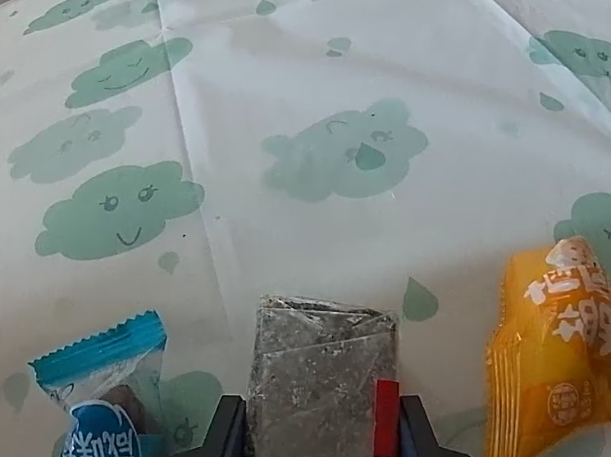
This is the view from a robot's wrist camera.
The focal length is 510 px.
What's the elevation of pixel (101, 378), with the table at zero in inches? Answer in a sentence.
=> Its height is 0.9in.
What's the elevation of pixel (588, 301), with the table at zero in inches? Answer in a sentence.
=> It's 1.4in up.
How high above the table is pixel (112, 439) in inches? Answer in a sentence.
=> It's 0.9in up.
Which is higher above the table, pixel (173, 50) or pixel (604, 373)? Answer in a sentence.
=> It's pixel (604, 373).
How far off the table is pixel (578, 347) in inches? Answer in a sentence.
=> Its height is 1.4in.
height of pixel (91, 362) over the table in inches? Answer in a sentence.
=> Its height is 0.9in.
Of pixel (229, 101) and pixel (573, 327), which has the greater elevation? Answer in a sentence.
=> It's pixel (573, 327).
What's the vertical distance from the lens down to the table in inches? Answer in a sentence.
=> It's 5.4in up.
